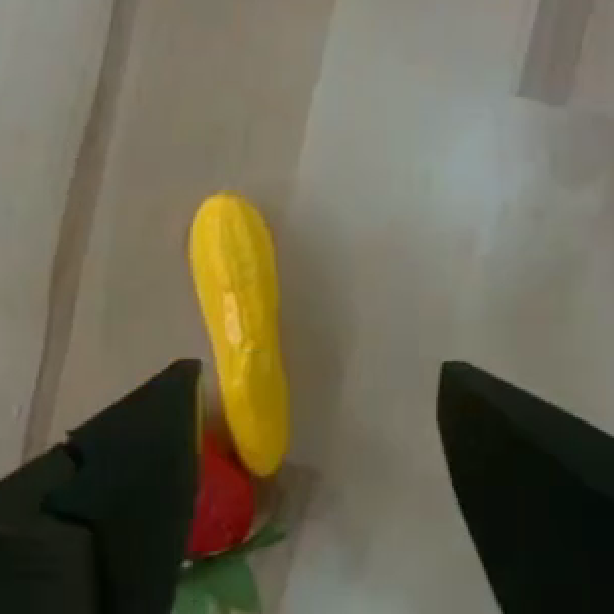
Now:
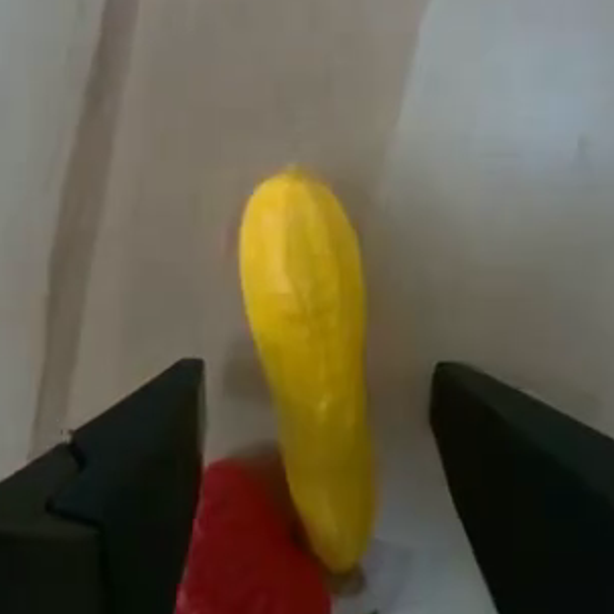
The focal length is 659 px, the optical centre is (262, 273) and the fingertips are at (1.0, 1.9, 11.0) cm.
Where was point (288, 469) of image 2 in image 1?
[225, 400]
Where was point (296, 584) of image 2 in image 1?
[232, 483]
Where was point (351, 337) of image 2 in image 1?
[268, 305]
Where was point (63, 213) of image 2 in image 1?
[65, 220]
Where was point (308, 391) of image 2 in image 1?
[236, 339]
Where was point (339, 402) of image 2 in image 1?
[259, 349]
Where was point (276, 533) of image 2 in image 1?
[217, 452]
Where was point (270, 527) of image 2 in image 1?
[214, 448]
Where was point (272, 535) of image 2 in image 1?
[215, 454]
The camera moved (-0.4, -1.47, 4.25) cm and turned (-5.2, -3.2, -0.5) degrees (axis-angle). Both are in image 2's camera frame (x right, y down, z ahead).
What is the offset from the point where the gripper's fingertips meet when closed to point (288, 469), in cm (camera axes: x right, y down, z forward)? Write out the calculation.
Same point in image 1: (225, 400)
Lens distortion: small
Without the rotation = (225, 400) rotated by (5.2, 3.2, 0.5) degrees = (261, 339)
Parallax in y = 339 - 469 = -130 px
Pixels from centre = 339 - 273 = 66 px
Depth = (focal length · move down - pixels from centre · move ahead) / parallax = (659 · (-1.47) - 66 · 4.25) / (-130) = (-968.73 - 280.5) / (-130) = -1249.23 / (-130) = 9.6 cm
Right of the camera = (x - centre x) · depth / focal length = (288 - 262) · 9.6 / 659 = 0.4 cm
Down from the camera = (y - centre y) · depth / focal length = (469 - 273) · 9.6 / 659 = 2.9 cm
Offset = (right, down, depth) - fingertips = (0.4, 2.9, 9.6) - (1.0, 1.9, 11.0) = (-0.6, 1.0, -1.4) cm
If I closed now, would that point be between the fingertips? yes
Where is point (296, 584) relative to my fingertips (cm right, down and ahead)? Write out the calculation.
Same point in image 1: (232, 483)
Lens distortion: small
Without the rotation = (232, 483) rotated by (5.2, 3.2, 0.5) degrees = (268, 419)
Parallax in y = 419 - 584 = -165 px
Pixels from centre = 419 - 273 = 146 px
Depth = (focal length · move down - pixels from centre · move ahead) / parallax = (659 · (-1.47) - 146 · 4.25) / (-165) = (-968.73 - 620.5) / (-165) = -1589.23 / (-165) = 9.6 cm
Right of the camera = (x - centre x) · depth / focal length = (296 - 262) · 9.6 / 659 = 0.5 cm
Down from the camera = (y - centre y) · depth / focal length = (584 - 273) · 9.6 / 659 = 4.5 cm
Offset = (right, down, depth) - fingertips = (0.5, 4.5, 9.6) - (1.0, 1.9, 11.0) = (-0.5, 2.6, -1.4) cm
If I closed now, would that point be between the fingertips? no
